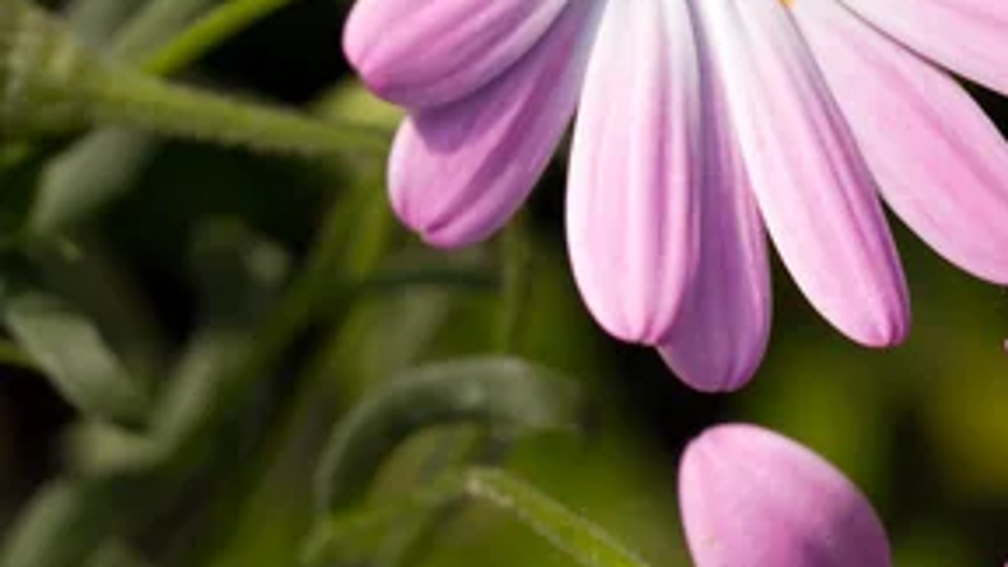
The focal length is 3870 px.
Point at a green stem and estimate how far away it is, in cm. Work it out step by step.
Position in the image: (232, 120)
Opposite edges: (96, 96), (383, 148)
Span in the image = √((383 − 96)² + (148 − 96)²) = 292 px
Real span ≈ 1.7 cm
Distance = focal length × real span ÷ span in the image = 3870 × 1.7 ÷ 292 = 22.5 cm
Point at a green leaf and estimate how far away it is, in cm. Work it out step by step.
Position in the image: (442, 407)
Opposite edges: (323, 456), (572, 379)
Span in the image = √((572 − 323)² + (456 − 379)²) = 261 px
Real span ≈ 1.6 cm
Distance = focal length × real span ÷ span in the image = 3870 × 1.6 ÷ 261 = 23.7 cm
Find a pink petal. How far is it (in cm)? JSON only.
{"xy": [988, 8], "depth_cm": 22.3}
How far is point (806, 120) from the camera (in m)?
0.220
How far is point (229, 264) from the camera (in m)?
0.264
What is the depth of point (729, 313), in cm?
20.9
